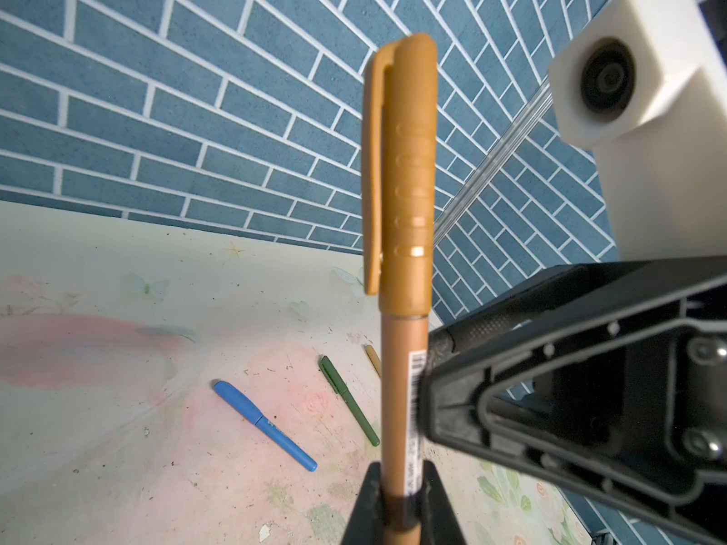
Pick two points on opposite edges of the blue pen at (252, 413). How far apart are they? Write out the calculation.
Actual size ≈ 14.0 cm
Edge pixels: (217, 382), (315, 469)
Size in pixels = √((315 - 217)² + (469 - 382)²) = 131 px
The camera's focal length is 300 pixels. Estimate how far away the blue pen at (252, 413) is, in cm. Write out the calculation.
Depth = focal length · actual size / size in pixels = 300 · 14.0 / 131 = 32.1 cm
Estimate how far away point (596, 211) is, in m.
0.632
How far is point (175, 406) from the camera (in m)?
0.302
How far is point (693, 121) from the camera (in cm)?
8.1
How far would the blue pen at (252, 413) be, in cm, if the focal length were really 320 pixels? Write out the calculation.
Depth = focal length · actual size / size in pixels = 320 · 14.0 / 131 = 34.2 cm
